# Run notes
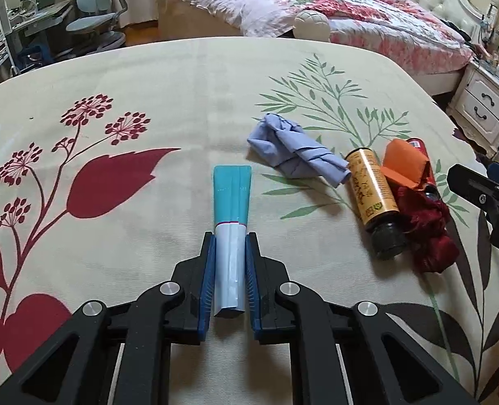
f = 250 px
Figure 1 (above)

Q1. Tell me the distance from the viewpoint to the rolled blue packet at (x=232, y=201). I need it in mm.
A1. 133 millimeters

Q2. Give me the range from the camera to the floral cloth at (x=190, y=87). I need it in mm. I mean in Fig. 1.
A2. 223 millimeters

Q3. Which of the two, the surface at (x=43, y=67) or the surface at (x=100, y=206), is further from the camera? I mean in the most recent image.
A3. The surface at (x=43, y=67)

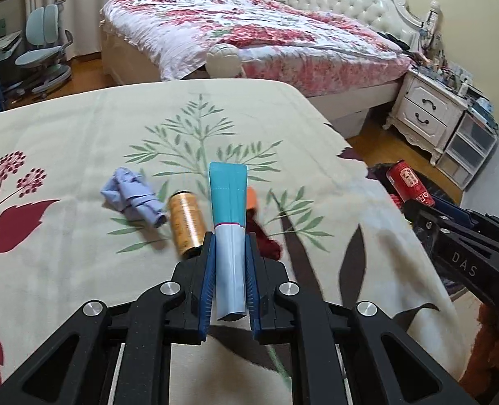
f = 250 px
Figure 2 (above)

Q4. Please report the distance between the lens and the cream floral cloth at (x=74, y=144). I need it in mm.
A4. 239 millimeters

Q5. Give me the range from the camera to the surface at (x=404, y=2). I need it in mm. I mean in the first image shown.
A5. 1196 millimeters

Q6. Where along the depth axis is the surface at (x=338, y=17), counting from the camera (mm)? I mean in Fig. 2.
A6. 1539 millimeters

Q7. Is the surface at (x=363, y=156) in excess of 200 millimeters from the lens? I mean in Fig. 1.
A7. No

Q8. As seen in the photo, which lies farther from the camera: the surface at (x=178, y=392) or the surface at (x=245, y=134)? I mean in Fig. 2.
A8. The surface at (x=245, y=134)

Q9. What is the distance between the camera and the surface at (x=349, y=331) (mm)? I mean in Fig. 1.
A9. 68 millimeters

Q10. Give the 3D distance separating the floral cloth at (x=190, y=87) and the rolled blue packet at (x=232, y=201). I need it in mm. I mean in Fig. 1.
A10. 151 millimeters

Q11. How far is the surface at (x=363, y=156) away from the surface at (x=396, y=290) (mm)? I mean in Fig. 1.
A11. 86 millimeters

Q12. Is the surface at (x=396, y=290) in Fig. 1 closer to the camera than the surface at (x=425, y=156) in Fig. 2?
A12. Yes

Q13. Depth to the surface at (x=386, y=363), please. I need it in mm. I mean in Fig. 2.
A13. 49 millimeters

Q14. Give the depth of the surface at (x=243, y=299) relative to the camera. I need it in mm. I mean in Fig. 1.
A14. 105 millimeters

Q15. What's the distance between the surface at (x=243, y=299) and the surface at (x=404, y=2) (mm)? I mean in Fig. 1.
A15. 2247 millimeters

